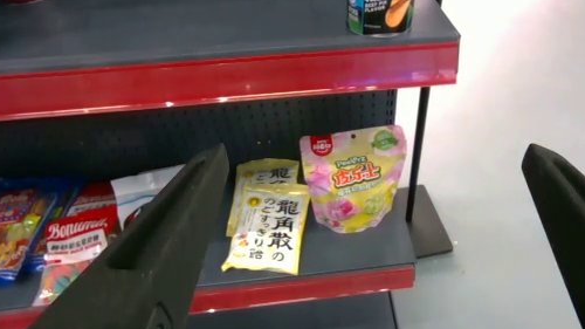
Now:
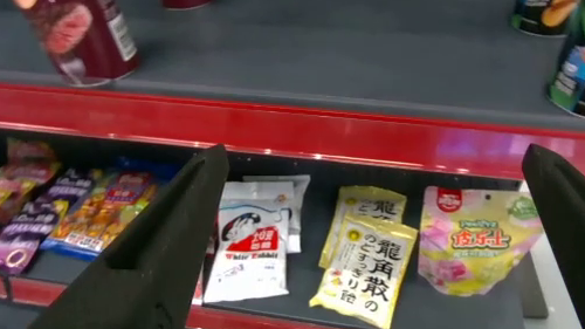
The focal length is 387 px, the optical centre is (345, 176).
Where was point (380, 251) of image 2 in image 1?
[280, 210]
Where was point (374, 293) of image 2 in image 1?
[279, 245]
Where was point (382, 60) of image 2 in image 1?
[218, 20]
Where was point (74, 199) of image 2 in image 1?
out of view
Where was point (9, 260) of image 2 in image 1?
out of view
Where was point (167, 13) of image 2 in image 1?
[8, 8]
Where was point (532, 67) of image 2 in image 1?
[340, 9]
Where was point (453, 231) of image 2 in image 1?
[332, 172]
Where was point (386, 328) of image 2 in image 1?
[294, 272]
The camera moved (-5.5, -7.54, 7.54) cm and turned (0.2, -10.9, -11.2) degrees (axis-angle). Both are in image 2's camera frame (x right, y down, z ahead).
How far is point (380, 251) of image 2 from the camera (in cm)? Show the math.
In image 1: (280, 210)
Lens distortion: small
Corrected for the turn = (280, 210) rotated by (-0.2, 10.9, 11.2) degrees = (348, 205)
Shift in y = 205 − 251 = -46 px
Pixels from centre = 205 − 176 = 29 px
Depth = (focal length × move down − pixels from centre × move ahead) ÷ shift = (387 × (-7.54) − 29 × 7.54) ÷ (-46) = (-2917.98 − 218.66) ÷ (-46) = -3136.64 ÷ (-46) = 68.2 cm
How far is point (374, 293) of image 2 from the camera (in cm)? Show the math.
In image 1: (279, 245)
Lens distortion: small
Corrected for the turn = (279, 245) rotated by (-0.2, 10.9, 11.2) degrees = (341, 238)
Shift in y = 238 − 293 = -55 px
Pixels from centre = 238 − 176 = 62 px
Depth = (focal length × move down − pixels from centre × move ahead) ÷ shift = (387 × (-7.54) − 62 × 7.54) ÷ (-55) = (-2917.98 − 467.48) ÷ (-55) = -3385.46 ÷ (-55) = 61.6 cm
